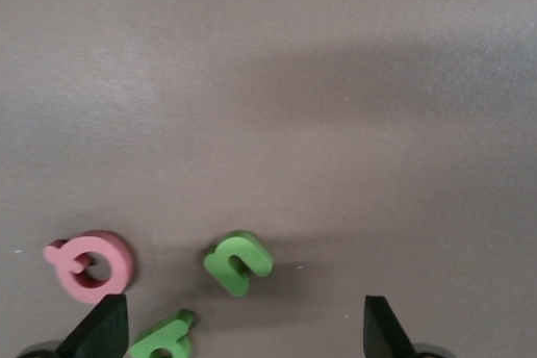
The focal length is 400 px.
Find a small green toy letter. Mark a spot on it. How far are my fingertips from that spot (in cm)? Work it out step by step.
Where the fingertips would meet: pixel (245, 318), depth ≈ 16.4 cm
Small green toy letter: pixel (238, 254), depth ≈ 17.6 cm
Ahead = object depth − fingertip depth = 17.6 − 16.4 = 1.2 cm
Right of the fingertips ≈ -0.4 cm
Down from the fingertips ≈ -2.3 cm
Straight-line distance = √(ahead² + right² + down²) = √(1.2² + (-0.4)² + (-2.3)²) = 2.6 cm
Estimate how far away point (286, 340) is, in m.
0.19
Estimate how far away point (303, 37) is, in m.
0.17
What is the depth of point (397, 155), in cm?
17.4
